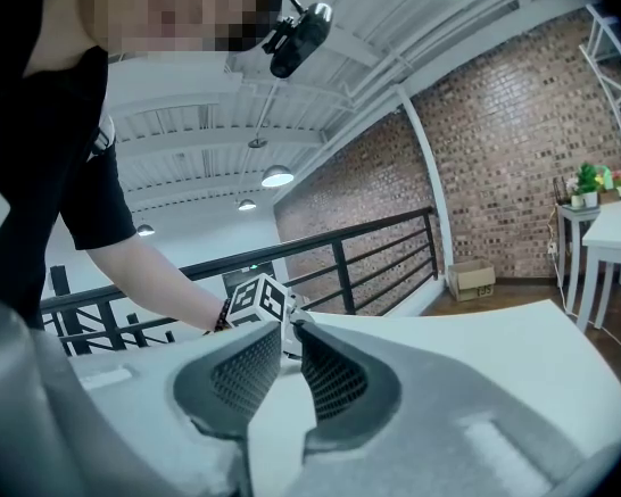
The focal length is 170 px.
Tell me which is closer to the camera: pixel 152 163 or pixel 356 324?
pixel 356 324

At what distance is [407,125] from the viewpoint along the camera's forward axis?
1.765m

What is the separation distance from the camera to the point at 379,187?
8.001ft

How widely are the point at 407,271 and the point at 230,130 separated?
3.458 metres

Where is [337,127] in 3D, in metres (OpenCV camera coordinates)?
(0.546, -2.242, 2.816)

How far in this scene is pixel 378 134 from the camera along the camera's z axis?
215.7cm

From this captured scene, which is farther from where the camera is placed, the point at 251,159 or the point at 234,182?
the point at 234,182

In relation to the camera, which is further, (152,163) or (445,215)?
(152,163)

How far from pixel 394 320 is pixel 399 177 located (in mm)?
2304

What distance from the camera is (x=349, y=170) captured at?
2820mm

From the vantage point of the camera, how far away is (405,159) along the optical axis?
6.469 ft

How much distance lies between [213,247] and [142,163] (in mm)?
3186

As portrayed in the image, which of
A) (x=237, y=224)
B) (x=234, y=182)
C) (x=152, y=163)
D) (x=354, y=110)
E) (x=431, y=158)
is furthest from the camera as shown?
(x=237, y=224)

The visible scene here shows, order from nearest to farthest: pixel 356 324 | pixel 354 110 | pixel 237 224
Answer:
pixel 356 324
pixel 354 110
pixel 237 224

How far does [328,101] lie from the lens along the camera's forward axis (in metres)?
1.997

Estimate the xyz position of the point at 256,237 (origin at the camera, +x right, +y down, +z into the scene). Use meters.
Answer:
(-1.781, -0.369, 5.496)

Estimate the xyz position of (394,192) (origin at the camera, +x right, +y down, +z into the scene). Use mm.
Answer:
(1186, -767, 2263)

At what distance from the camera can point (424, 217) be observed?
179.7cm

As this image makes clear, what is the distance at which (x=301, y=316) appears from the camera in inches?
12.19

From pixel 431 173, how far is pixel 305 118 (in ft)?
7.278

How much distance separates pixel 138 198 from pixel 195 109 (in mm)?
2996

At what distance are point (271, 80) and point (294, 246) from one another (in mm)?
1824

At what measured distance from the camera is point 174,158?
2459 millimetres
